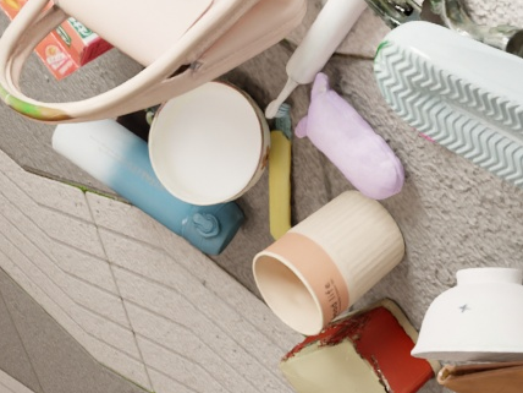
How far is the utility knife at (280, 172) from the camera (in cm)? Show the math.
Edge pixels: (280, 109), (279, 237)
True size across the view: about 11.9 cm
Size in pixels = sqrt((280 - 279)^2 + (237 - 109)^2) = 128 px
Focal length: about 1120 px
Distance = focal length * true size / size in pixels = 1120 * 11.9 / 128 = 104.1 cm
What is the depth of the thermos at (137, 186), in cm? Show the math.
Edge pixels: (59, 124), (230, 241)
True size across the view: about 21.6 cm
Size in pixels = sqrt((230 - 59)^2 + (241 - 124)^2) = 207 px
Distance = focal length * true size / size in pixels = 1120 * 21.6 / 207 = 116.9 cm
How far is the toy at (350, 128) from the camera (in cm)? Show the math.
Edge pixels: (311, 88), (401, 190)
True size across the view: about 10.9 cm
Size in pixels = sqrt((401 - 311)^2 + (190 - 88)^2) = 136 px
Distance = focal length * true size / size in pixels = 1120 * 10.9 / 136 = 89.8 cm
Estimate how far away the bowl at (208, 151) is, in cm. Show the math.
Edge pixels: (208, 82), (208, 205)
True size across the view: about 11.3 cm
Size in pixels = 205 - 82 = 123 px
Distance = focal length * true size / size in pixels = 1120 * 11.3 / 123 = 102.9 cm
